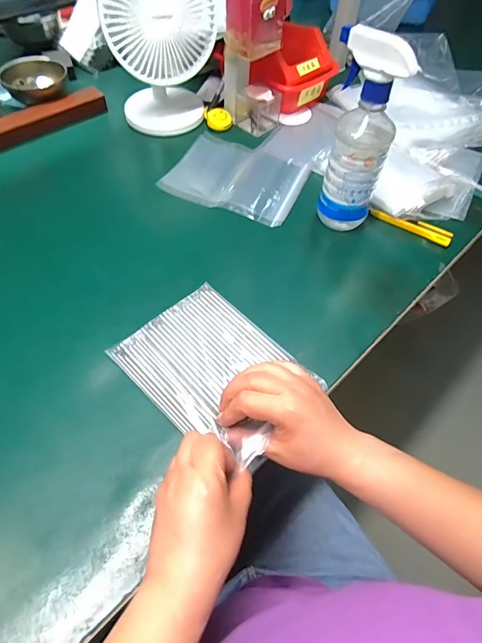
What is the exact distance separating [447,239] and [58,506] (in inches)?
21.86

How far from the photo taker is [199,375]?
0.401m

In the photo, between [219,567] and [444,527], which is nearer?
[219,567]

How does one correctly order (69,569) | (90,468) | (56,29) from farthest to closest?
(56,29) → (90,468) → (69,569)

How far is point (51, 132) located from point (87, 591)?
0.689 m

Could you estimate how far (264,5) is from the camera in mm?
552

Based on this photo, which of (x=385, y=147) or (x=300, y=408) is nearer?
(x=300, y=408)

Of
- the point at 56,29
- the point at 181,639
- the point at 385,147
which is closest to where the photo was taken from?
the point at 181,639

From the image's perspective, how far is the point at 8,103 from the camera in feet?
2.287

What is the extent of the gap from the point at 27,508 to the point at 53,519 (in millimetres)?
26

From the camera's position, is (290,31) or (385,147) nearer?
(385,147)

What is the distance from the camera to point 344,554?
0.484m

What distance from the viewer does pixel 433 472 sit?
34.2 cm

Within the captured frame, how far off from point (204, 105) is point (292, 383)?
0.602 metres

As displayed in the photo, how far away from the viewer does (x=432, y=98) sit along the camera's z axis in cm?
74.3

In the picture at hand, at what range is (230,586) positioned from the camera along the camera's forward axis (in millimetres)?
453

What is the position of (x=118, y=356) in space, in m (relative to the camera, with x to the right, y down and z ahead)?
(-0.129, 0.037, 0.418)

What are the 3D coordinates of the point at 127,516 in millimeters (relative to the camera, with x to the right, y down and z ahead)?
(-96, 166, 337)

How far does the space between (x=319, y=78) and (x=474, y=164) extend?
0.316m

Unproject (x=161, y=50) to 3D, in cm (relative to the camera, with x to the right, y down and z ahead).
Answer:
(-12.0, -41.2, 60.4)

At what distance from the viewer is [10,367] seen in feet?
1.402

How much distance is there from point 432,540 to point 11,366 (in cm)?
43.6

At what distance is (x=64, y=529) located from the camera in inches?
13.04
